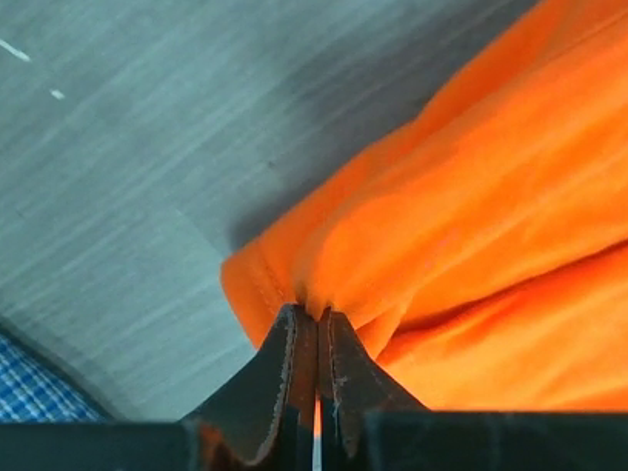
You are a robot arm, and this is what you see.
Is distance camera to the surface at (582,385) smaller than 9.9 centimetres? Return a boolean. false
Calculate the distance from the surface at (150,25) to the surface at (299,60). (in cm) about 4.6 centimetres
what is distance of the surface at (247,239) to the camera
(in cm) about 22.1 centimetres
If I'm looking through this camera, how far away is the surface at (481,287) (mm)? about 219 millimetres
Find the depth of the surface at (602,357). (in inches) about 9.2 inches
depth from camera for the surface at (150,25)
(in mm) about 183 millimetres
